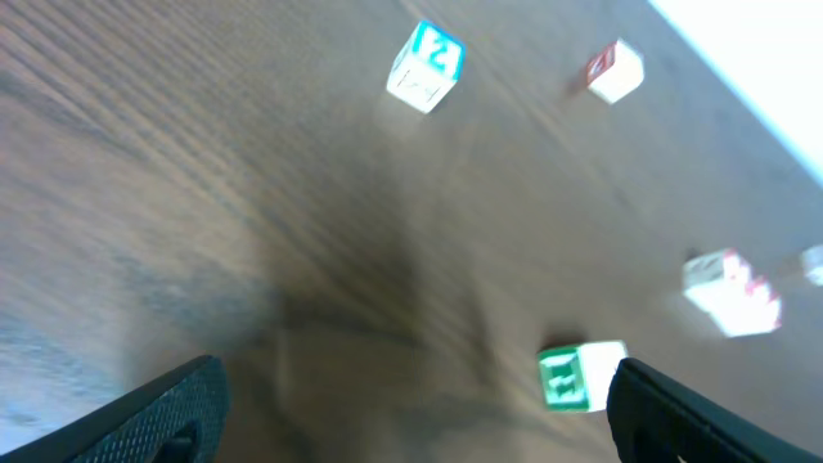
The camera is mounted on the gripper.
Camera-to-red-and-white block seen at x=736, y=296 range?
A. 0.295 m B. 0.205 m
A.
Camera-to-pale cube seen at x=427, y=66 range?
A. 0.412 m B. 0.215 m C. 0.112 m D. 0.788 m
B.
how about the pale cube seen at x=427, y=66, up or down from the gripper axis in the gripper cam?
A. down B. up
B.
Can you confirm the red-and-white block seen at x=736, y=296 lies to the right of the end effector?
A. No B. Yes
B.
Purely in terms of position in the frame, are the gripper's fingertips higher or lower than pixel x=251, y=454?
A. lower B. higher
B.
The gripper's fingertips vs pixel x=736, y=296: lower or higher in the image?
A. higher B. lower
B.
